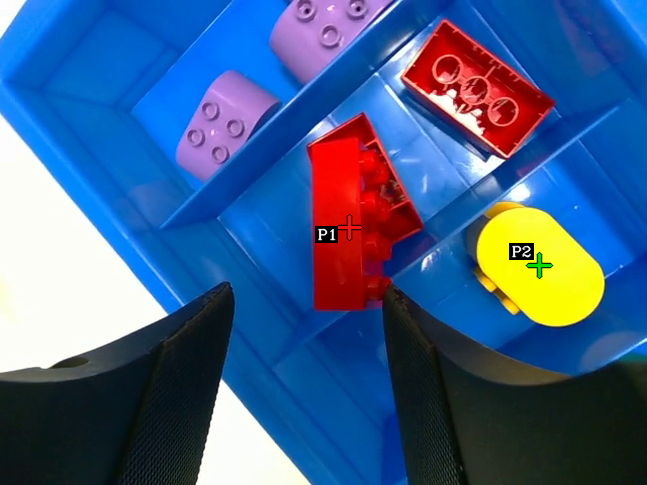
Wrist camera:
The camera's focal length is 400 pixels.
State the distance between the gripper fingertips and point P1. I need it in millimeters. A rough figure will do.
29 millimetres
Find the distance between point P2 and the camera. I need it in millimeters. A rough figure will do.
180 millimetres
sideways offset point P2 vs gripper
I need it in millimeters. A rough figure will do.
105 millimetres right
